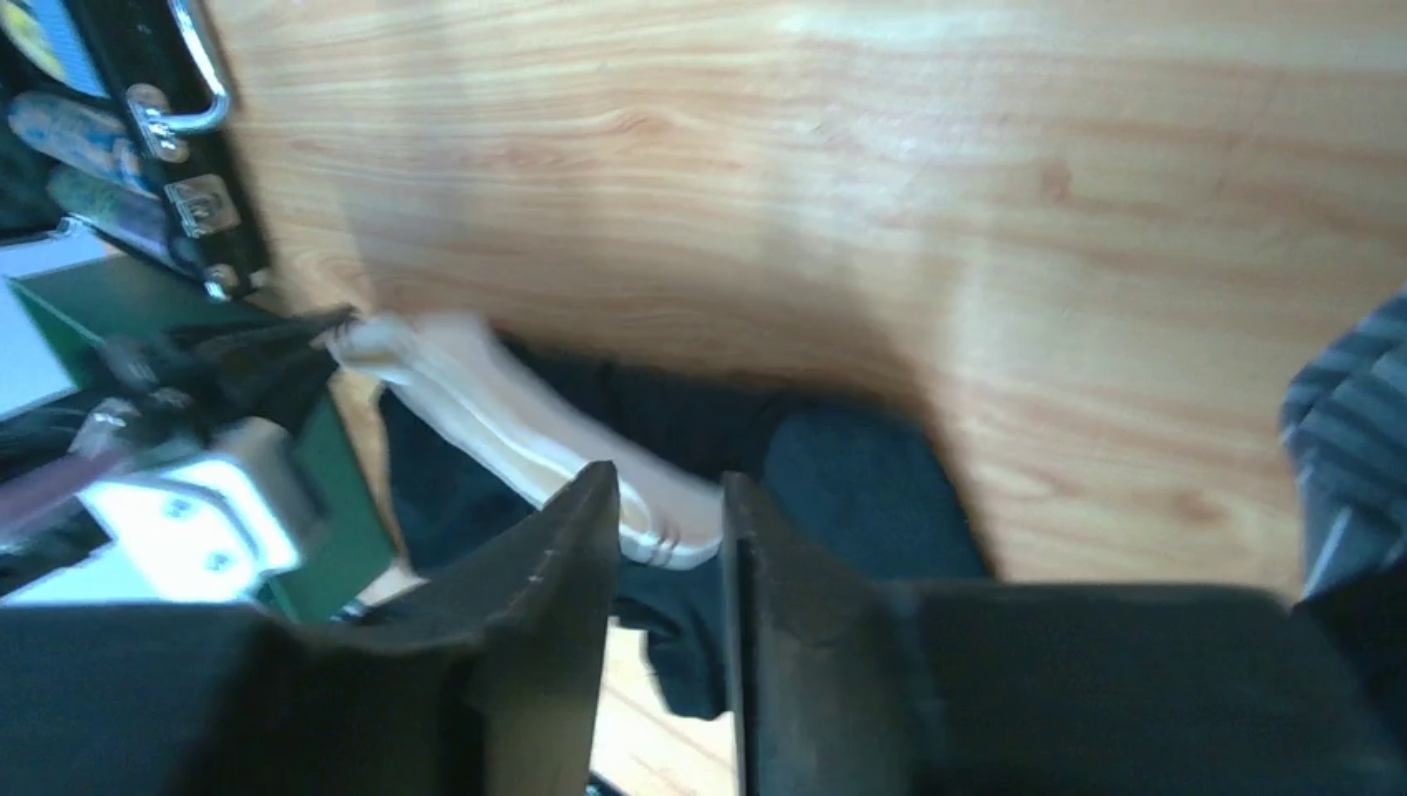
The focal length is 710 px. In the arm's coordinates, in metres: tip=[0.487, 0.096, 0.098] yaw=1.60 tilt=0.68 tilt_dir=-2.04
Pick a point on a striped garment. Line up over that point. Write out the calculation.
Striped garment: pixel (1346, 402)
Spot straight below the gripper: (838, 334)
Gap right in the image: about 0.101 m
Gap up in the image: about 0.034 m (as if seen from straight overhead; perspective puts the point's pixel below the landing spot)
Image right, in the arm's axes = (cos(yaw), sin(yaw)) = (cos(1.60), sin(1.60)) = (-0.029, 1.000)
Image up, in the arm's axes = (-sin(yaw), cos(yaw)) = (-1.000, -0.029)
Move = gap right * image right + gap up * image up = 0.101 * (-0.029, 1.000) + 0.034 * (-1.000, -0.029) = (-0.037, 0.100) m
Target = tip + move = (0.487, 0.096) + (-0.037, 0.100) = (0.450, 0.196) m
Length of the move = sqrt((-0.037)^2 + 0.100^2) = 0.107 m
Lined up to begin with (within 0.02 m)? 0.107 >= 0.02, so no
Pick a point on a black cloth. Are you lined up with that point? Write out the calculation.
Black cloth: pixel (837, 456)
Spot straight below the gripper: (838, 334)
Gap right in the image: about 0.005 m
Gap up in the image: about -0.039 m
Image right, in the arm's axes = (cos(yaw), sin(yaw)) = (cos(1.60), sin(1.60)) = (-0.029, 1.000)
Image up, in the arm's axes = (-sin(yaw), cos(yaw)) = (-1.000, -0.029)
Move = gap right * image right + gap up * image up = 0.005 * (-0.029, 1.000) + (-0.039) * (-1.000, -0.029) = (0.039, 0.006) m
Target = tip + move = (0.487, 0.096) + (0.039, 0.006) = (0.526, 0.102) m
Length of the move = sqrt(0.039^2 + 0.006^2) = 0.039 m
Lined up (within 0.02 m)? 0.039 >= 0.02, so no
